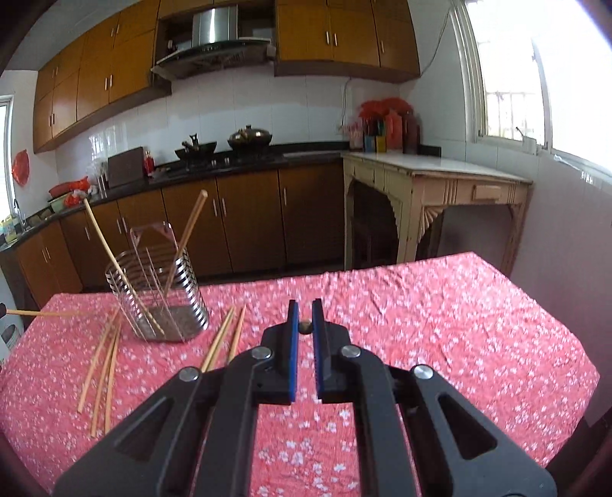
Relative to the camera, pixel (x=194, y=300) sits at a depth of 30.9 cm.
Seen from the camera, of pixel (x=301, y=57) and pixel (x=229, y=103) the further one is pixel (x=229, y=103).
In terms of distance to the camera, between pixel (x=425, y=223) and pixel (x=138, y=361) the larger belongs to pixel (x=425, y=223).
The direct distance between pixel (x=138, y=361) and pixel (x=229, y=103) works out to 188.3 cm.
